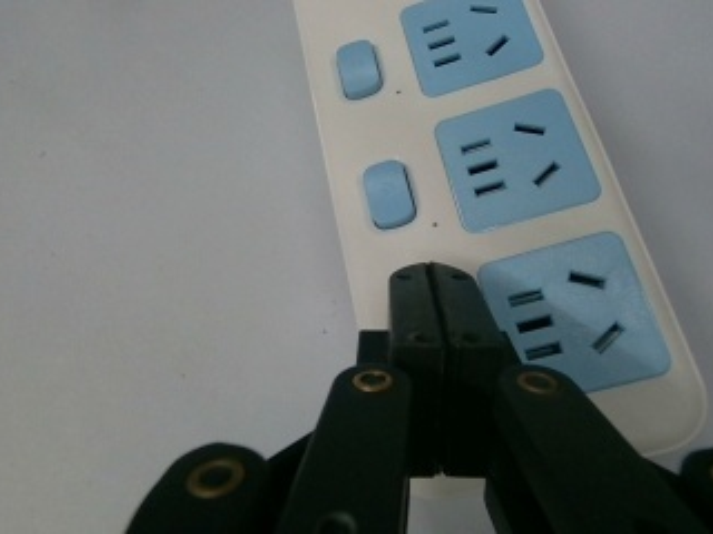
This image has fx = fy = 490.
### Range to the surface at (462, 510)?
4.5 in

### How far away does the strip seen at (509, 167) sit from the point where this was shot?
4.7 in

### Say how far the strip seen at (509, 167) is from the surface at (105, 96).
6.7 in

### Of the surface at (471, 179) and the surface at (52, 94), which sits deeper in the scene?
the surface at (52, 94)

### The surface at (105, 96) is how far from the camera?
8.0 in

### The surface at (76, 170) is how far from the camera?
7.7 in

